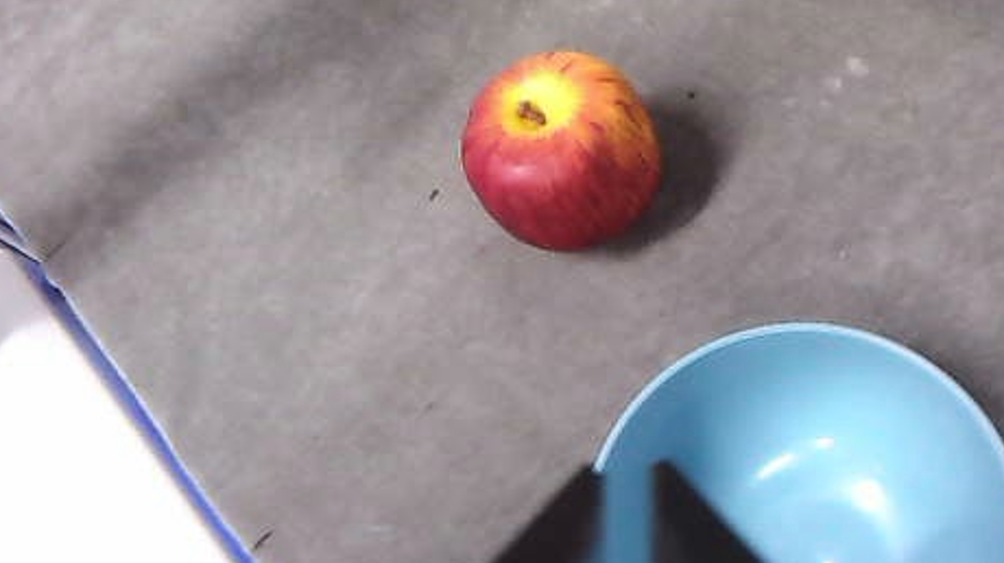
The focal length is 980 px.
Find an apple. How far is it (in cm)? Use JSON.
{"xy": [564, 149], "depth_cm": 35.1}
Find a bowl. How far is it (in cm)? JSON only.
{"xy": [847, 502], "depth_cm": 31.7}
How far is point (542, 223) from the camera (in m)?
0.365
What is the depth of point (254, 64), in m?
0.527
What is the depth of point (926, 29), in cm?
39.6
